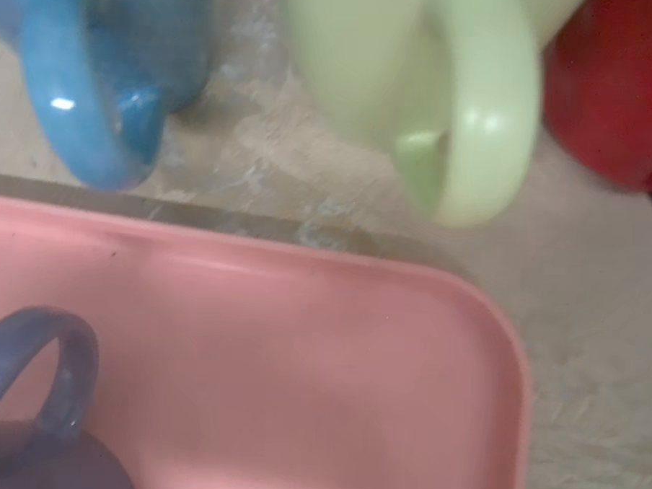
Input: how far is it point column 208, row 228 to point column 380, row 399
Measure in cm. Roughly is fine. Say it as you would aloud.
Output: eight centimetres
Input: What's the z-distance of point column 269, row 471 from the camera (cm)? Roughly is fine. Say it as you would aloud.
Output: fifteen centimetres
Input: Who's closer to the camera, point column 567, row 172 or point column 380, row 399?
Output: point column 380, row 399
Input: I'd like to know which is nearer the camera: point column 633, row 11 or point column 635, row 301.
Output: point column 633, row 11
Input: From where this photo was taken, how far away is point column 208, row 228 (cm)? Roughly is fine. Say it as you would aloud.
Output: eighteen centimetres
